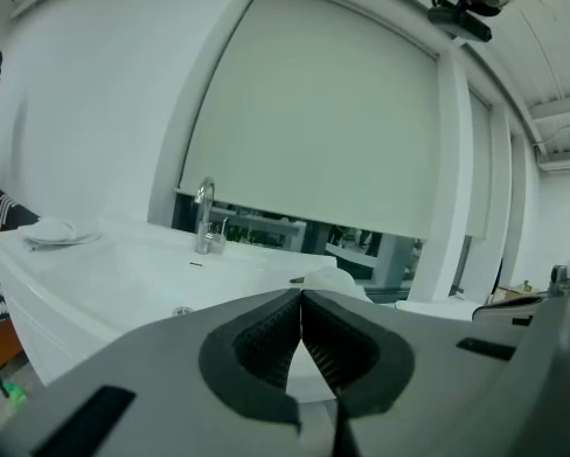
From the look of it, pixel (352, 244) is one hundred fifty-seven centimetres from the camera.
The camera sees pixel (165, 164) at a depth of sixty-four centimetres.
The distance from pixel (412, 188) to pixel (352, 244) is seventy-six centimetres.
Pixel (173, 207) appears at a camera distance of eighty centimetres.
The segment joining pixel (343, 146) and pixel (165, 164) has a length of eighty-six centimetres.
Along the camera's viewing axis, pixel (412, 188) is ninety-five centimetres out.
Looking at pixel (313, 122) and pixel (143, 253), the camera sits closer to pixel (143, 253).
